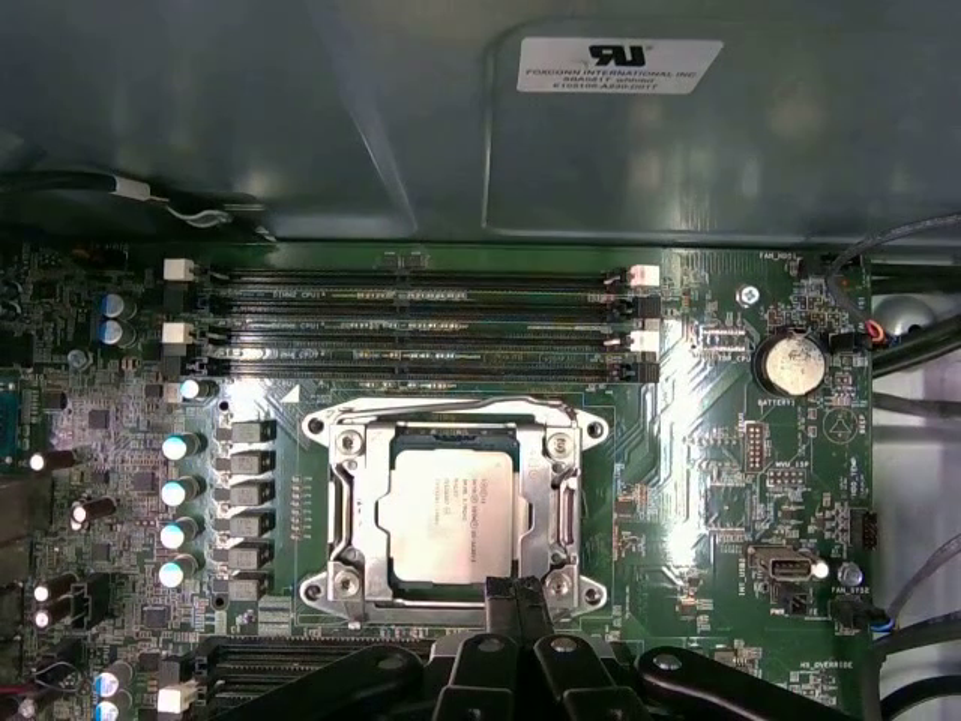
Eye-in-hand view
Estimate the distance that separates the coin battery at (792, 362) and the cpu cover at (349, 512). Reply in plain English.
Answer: Approximately 15.5cm.
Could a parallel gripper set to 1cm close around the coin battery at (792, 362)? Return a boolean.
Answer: False
